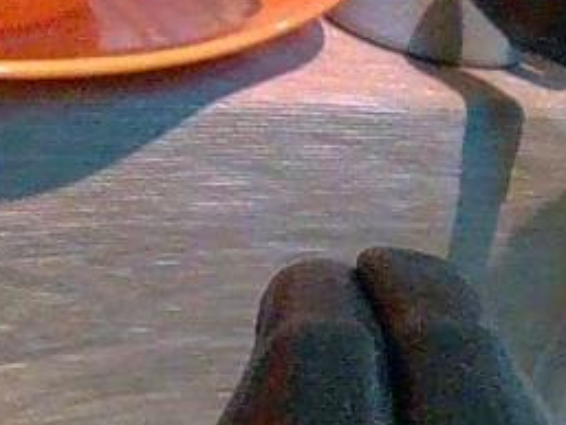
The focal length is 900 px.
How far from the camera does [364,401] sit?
0.068 metres

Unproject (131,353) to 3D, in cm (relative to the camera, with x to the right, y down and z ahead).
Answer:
(-4.1, 3.8, 24.5)

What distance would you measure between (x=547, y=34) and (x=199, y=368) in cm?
13.3

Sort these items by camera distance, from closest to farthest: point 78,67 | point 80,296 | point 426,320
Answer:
point 426,320 → point 78,67 → point 80,296

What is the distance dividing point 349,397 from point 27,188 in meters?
0.149

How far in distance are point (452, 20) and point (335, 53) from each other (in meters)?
0.037

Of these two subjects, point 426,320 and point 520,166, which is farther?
point 520,166

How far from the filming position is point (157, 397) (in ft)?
0.850

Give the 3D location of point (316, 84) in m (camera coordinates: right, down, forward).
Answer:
(0.009, -0.033, 0.236)

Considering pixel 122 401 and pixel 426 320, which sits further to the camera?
pixel 122 401

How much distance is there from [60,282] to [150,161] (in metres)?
0.038

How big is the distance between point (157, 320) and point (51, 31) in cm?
8.3

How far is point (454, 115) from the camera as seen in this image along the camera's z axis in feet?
0.823

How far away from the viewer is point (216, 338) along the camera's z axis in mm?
255

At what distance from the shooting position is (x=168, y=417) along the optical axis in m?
0.265

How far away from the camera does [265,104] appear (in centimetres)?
22.2

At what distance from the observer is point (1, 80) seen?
0.607 ft

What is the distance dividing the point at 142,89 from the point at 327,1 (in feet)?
0.219

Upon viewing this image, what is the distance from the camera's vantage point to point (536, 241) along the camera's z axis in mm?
293

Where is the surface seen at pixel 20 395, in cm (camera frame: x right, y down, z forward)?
(-6.9, 4.8, 23.6)

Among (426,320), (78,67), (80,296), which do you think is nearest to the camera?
(426,320)

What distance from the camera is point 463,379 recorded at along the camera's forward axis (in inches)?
2.75
